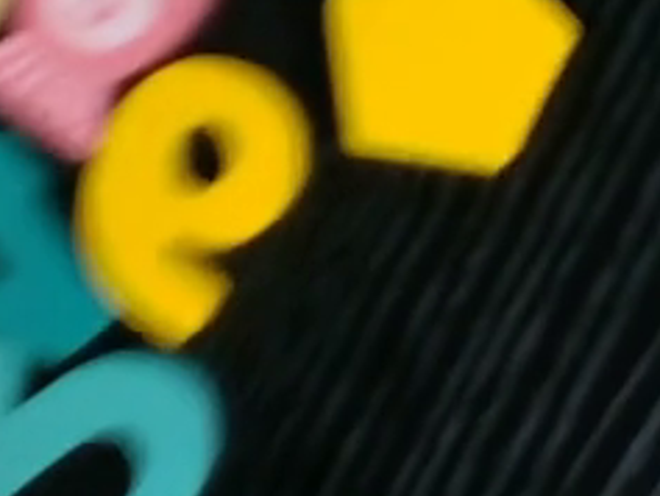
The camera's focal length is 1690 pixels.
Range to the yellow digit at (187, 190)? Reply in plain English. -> It's roughly 25.0 cm from the lens.
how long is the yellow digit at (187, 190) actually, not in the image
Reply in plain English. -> 4.0 cm, roughly.
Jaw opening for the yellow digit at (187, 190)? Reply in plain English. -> Maybe 2.7 cm.
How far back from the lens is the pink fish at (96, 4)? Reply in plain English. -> Its depth is about 24.6 cm.
